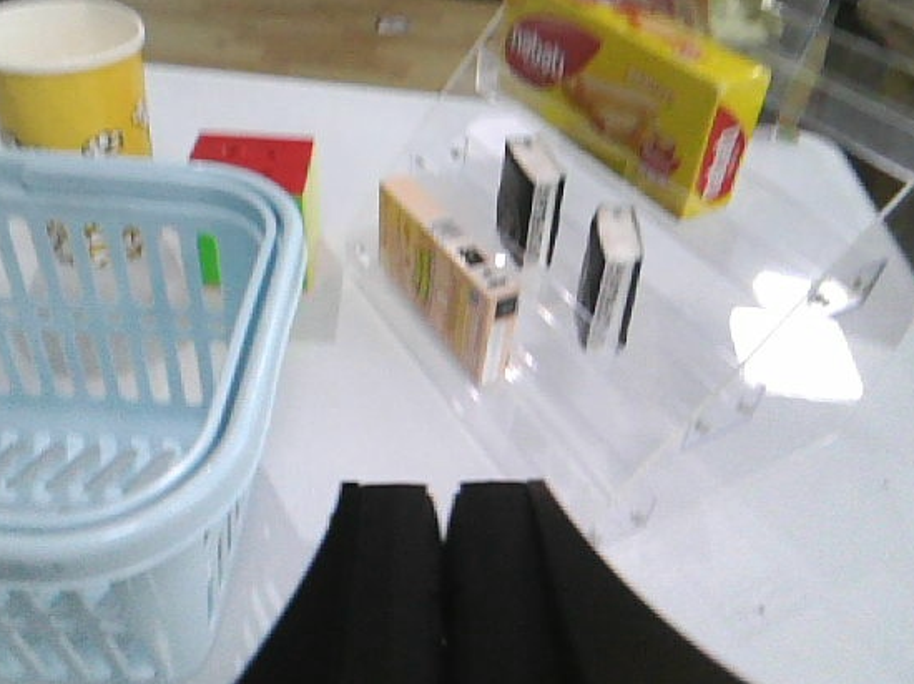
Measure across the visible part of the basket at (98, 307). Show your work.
Physical span ≈ 24.3 cm
Edge pixels: (86, 683), (104, 161)
Apparent span = √((104 − 86)² + (683 − 161)²) = 522 px
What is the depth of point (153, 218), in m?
0.412
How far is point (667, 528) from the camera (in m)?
0.489
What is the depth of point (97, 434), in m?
0.497
